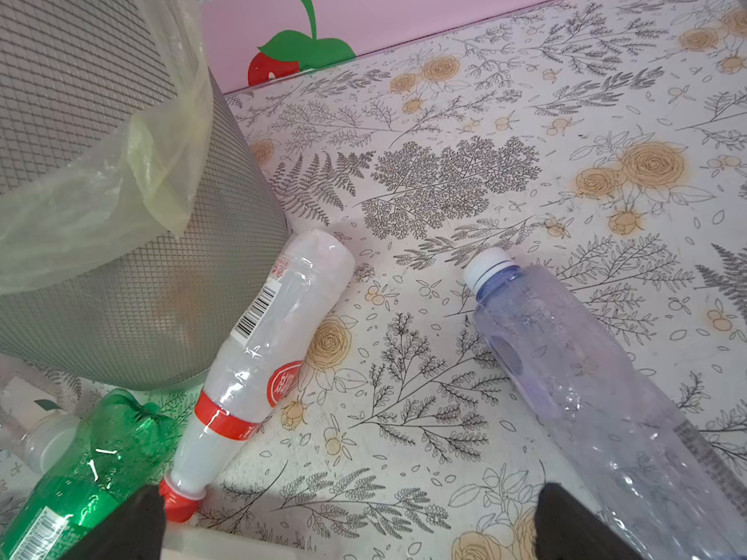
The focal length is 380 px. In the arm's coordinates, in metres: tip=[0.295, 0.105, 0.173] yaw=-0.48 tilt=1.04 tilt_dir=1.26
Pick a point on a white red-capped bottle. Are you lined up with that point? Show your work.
White red-capped bottle: at (263, 350)
Where the gripper would land if lowered straight down: (421, 528)
Offset right in the image ≈ -0.088 m
Offset up in the image ≈ 0.096 m
Image right, in the arm's axes = (cos(yaw), sin(yaw)) = (cos(-0.48), sin(-0.48)) = (0.887, -0.462)
Image up, in the arm's axes = (-sin(yaw), cos(yaw)) = (0.462, 0.887)
Move = offset right · image right + offset up · image up = -0.088 · (0.887, -0.462) + 0.096 · (0.462, 0.887) = (-0.034, 0.126) m
Goal = tip + move = (0.295, 0.105) + (-0.034, 0.126) = (0.261, 0.231) m
Distance to move = √((-0.034)² + 0.126²) = 0.131 m
Lined up (within 0.02 m)? 0.131 ≥ 0.02, so no
